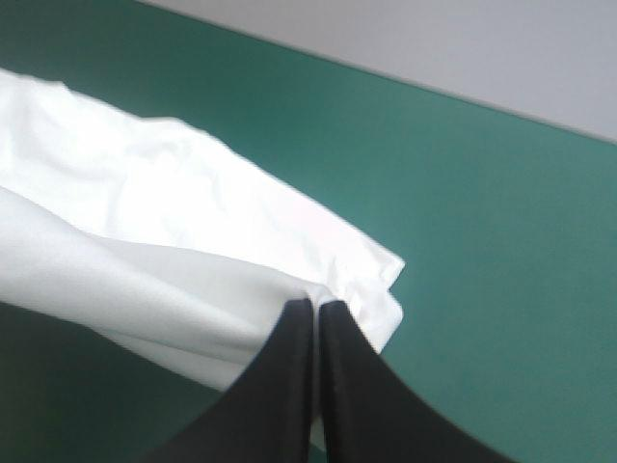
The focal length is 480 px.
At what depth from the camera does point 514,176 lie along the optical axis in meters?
0.41

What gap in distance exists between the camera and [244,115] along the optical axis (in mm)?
432

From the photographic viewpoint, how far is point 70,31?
478 millimetres

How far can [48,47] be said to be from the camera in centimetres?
46.7

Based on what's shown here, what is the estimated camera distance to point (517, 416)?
315mm

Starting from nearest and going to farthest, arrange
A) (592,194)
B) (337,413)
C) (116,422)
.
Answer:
(337,413) → (116,422) → (592,194)

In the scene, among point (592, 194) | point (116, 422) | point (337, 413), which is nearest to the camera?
point (337, 413)

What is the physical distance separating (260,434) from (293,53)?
446 millimetres

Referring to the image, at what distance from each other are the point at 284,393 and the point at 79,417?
29.3 centimetres

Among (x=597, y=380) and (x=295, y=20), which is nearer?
(x=597, y=380)

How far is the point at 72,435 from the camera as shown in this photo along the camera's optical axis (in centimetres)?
30.6

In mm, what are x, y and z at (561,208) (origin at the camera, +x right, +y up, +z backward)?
(207, 0, -391)

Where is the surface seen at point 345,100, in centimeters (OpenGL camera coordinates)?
(3.6, 10.1, -44.3)

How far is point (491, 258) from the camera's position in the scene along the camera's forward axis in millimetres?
369

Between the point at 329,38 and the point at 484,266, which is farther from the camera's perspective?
the point at 329,38

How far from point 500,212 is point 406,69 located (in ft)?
0.55

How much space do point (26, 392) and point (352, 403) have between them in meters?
0.32

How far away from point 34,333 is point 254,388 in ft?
1.05

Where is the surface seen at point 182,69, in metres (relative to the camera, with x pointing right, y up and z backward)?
(-0.119, 0.133, -0.457)

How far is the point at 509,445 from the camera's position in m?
0.31

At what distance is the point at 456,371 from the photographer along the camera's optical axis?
1.076 feet

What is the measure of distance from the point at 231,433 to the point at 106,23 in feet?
1.67

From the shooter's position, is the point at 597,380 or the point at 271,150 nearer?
the point at 597,380
